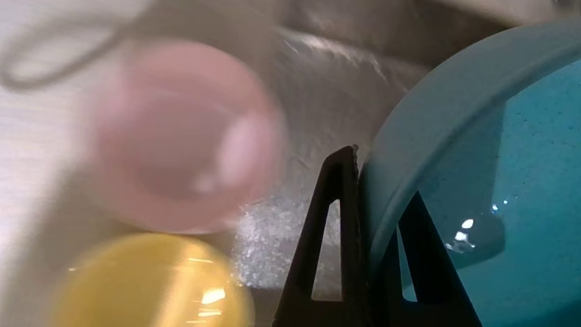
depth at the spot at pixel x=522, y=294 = 17.0 centimetres
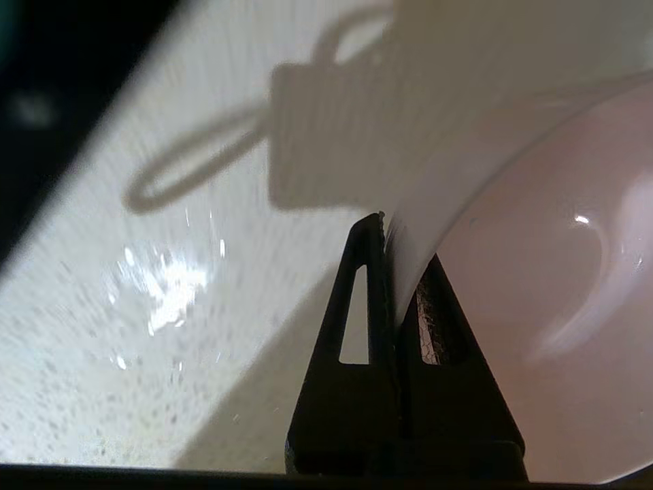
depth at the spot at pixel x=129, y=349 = 20.9 centimetres
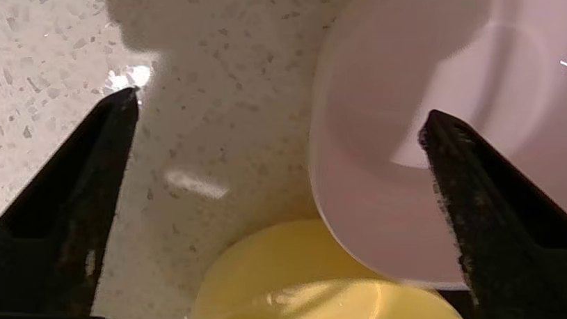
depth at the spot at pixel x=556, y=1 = 17.9 centimetres
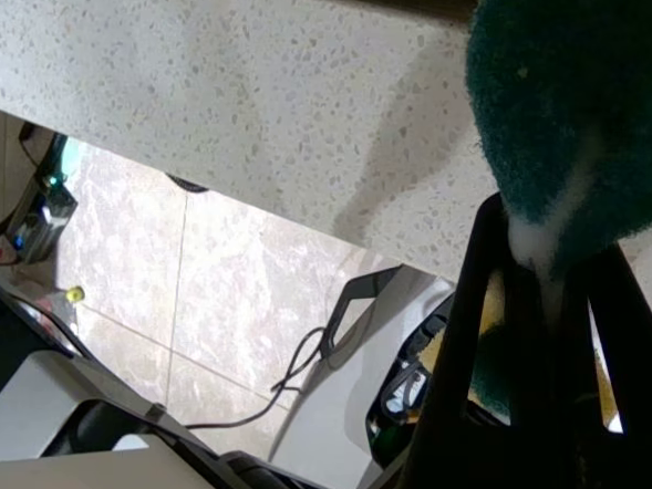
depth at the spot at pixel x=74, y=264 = 181.4 centimetres
